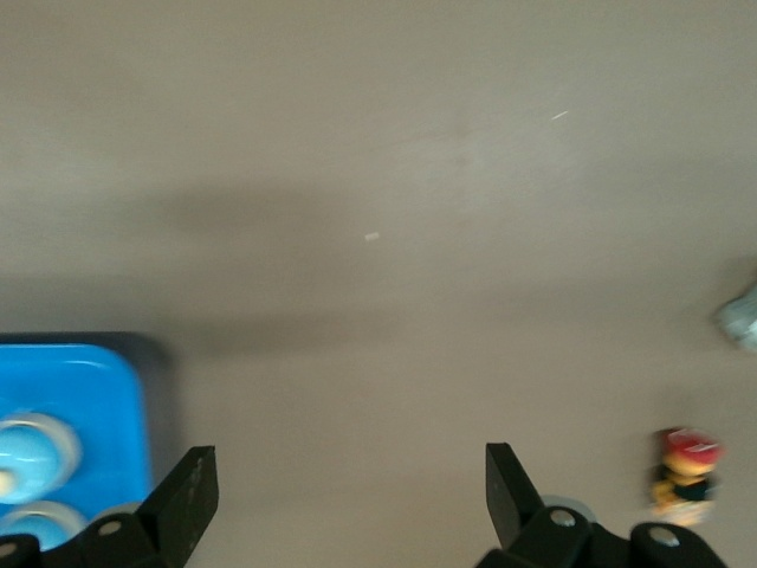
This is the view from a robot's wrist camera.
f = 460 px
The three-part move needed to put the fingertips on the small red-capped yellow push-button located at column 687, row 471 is 27.0 cm to the right, 12.0 cm down and 20.1 cm forward.
